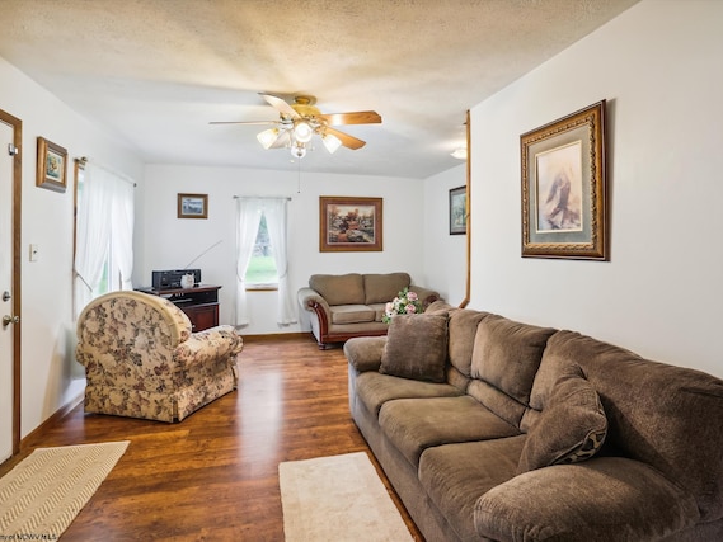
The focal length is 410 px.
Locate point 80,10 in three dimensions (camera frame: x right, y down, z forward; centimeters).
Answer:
(-136, -127, 206)

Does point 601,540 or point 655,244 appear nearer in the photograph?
point 601,540

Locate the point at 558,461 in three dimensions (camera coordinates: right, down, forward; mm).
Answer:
(692, 669, 1409)

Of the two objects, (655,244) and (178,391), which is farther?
(178,391)

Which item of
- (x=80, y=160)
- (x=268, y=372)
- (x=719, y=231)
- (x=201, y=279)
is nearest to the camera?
(x=719, y=231)

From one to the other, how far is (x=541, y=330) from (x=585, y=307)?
27cm

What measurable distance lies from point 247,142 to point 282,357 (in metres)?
2.57

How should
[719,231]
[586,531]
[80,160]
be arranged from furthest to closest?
[80,160]
[719,231]
[586,531]

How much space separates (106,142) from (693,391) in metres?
5.01

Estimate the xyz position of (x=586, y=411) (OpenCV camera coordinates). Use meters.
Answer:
(0.80, 0.50, 1.42)

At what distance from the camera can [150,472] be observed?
2512 millimetres

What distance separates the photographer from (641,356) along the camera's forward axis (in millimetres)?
1843

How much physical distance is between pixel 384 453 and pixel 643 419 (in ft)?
4.50

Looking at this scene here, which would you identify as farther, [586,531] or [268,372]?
[268,372]

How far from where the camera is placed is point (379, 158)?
519cm

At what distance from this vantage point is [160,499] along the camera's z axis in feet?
7.34

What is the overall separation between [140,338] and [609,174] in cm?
334

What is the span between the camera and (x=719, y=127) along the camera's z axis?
59.1 inches

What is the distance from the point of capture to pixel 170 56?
2474 mm

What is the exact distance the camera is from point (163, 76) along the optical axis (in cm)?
278

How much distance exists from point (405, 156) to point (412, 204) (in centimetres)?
171

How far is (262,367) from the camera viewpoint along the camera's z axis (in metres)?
4.72

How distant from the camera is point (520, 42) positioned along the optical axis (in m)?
2.24
